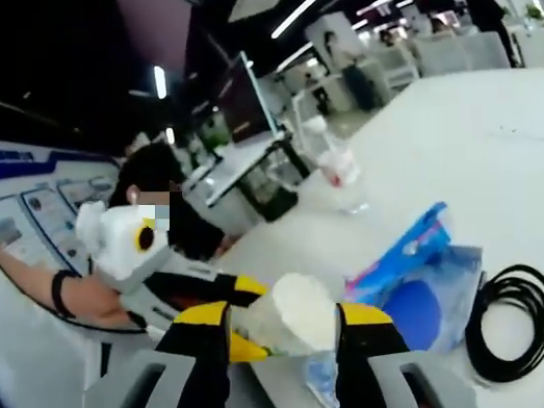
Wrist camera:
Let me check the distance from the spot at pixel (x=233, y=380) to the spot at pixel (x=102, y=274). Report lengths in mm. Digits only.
216
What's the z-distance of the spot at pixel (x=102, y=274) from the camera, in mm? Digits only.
146
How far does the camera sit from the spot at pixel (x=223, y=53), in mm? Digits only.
551
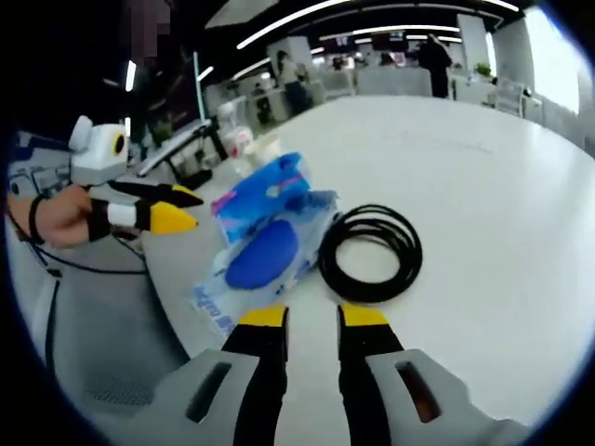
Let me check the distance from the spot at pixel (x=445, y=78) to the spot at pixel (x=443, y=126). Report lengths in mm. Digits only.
2471
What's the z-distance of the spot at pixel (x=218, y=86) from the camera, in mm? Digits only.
3474
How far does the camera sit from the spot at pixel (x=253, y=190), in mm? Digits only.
229
